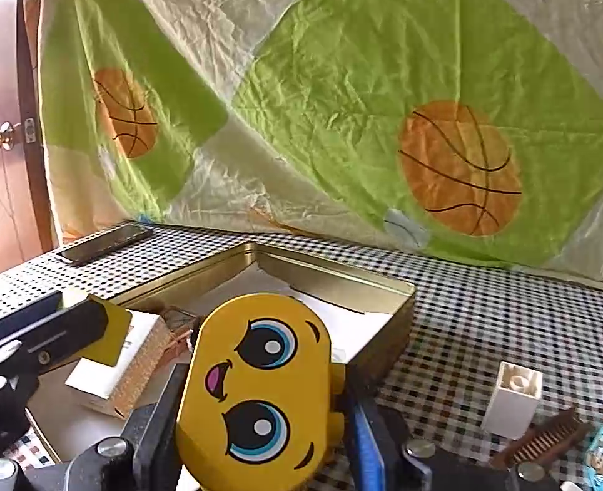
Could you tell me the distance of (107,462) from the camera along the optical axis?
63 mm

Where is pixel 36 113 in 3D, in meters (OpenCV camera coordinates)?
(-0.549, -0.295, 0.639)

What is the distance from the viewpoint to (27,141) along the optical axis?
64.4 centimetres

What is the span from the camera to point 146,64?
530mm

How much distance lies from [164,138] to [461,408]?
1.793ft

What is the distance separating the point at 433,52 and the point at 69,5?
647 mm

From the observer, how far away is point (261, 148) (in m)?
0.53

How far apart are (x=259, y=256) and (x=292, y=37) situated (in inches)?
11.07

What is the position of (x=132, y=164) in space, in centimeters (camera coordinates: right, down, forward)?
(-27.7, -13.9, 58.5)

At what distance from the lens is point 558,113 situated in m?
0.35

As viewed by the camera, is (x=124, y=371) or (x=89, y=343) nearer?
(x=89, y=343)

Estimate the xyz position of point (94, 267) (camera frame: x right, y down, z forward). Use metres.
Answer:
(-0.286, 0.027, 0.477)

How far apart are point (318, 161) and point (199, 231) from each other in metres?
0.24

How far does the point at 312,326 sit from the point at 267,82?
0.44 meters

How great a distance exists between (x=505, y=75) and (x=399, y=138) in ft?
0.51

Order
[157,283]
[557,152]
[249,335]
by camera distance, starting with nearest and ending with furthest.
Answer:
[249,335], [157,283], [557,152]

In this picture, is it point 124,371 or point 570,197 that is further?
point 570,197

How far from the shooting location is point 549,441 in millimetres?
187

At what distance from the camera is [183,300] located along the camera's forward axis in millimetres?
358

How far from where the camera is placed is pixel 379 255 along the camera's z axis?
50.5 centimetres

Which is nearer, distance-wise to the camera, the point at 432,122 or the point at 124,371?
the point at 124,371

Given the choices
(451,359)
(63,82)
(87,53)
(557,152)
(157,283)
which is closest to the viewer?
(451,359)

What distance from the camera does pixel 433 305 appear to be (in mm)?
387
